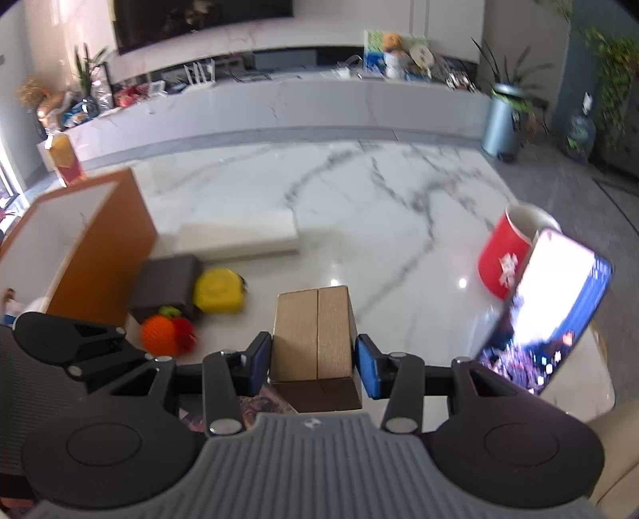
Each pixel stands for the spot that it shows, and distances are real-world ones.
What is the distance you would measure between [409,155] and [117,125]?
2.02 m

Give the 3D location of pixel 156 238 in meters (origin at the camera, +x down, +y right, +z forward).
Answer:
(-0.045, -0.233, 0.398)

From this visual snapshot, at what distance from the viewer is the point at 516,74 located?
1.24 metres

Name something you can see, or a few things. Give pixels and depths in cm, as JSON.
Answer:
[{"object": "red mug", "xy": [507, 254], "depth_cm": 26.6}, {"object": "gold cardboard carton", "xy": [315, 331], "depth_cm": 14.0}, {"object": "propped phone", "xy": [551, 308], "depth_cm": 16.2}, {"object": "open orange-brown box", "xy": [99, 239], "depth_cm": 25.7}]

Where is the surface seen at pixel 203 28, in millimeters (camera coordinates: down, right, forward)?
(-1465, -673, 1284)

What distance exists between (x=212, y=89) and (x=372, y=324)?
174.0cm

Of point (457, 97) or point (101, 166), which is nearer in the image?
point (457, 97)

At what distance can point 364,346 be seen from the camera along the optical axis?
0.399ft

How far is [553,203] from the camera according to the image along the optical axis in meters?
1.16

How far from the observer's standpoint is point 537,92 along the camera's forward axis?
1393 mm

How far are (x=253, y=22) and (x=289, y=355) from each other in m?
1.98

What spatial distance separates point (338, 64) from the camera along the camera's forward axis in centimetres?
158.9

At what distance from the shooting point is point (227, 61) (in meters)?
1.52

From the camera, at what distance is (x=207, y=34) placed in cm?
136.7

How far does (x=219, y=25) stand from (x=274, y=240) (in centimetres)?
179.3

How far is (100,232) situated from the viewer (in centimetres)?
26.0

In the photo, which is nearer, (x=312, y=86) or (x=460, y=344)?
(x=460, y=344)

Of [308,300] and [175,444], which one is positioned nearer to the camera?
[175,444]
